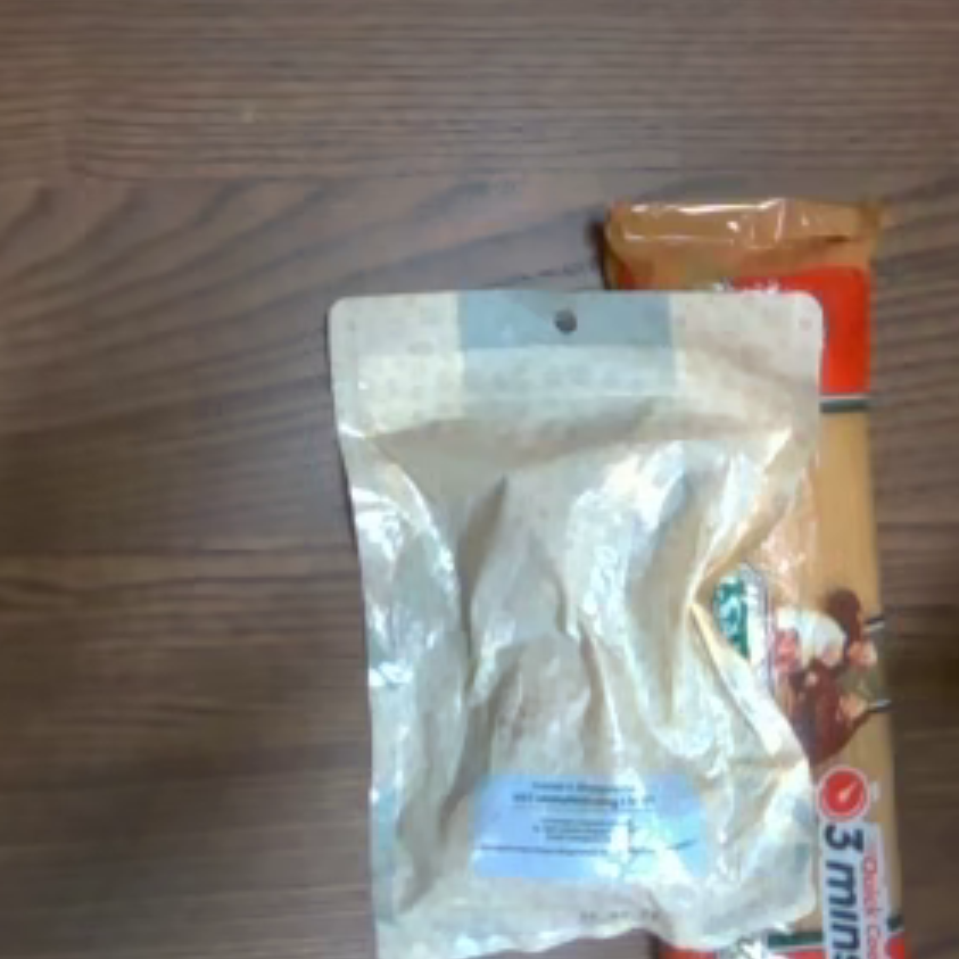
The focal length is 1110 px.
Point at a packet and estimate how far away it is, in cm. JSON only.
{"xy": [575, 428], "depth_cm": 37.3}
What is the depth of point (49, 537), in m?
0.373
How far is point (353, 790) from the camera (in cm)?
38.8
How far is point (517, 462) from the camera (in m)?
0.381
